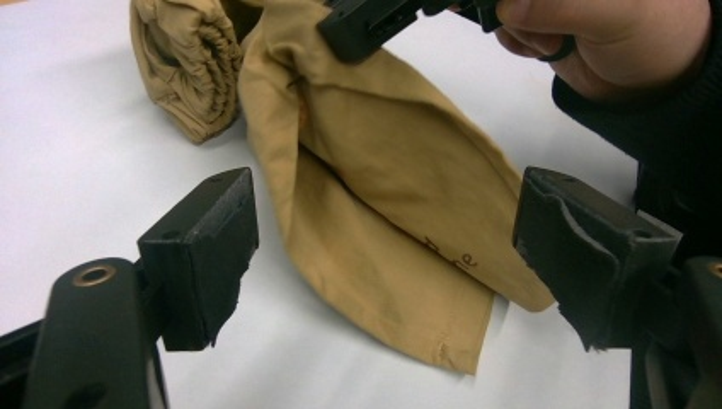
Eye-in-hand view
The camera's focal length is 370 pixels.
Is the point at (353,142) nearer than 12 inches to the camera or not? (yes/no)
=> Yes
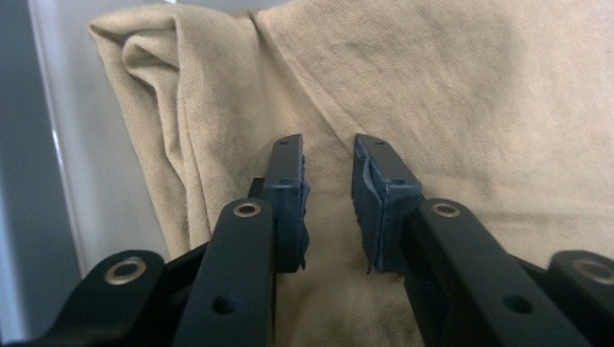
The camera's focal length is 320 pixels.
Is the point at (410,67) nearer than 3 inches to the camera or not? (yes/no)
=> No
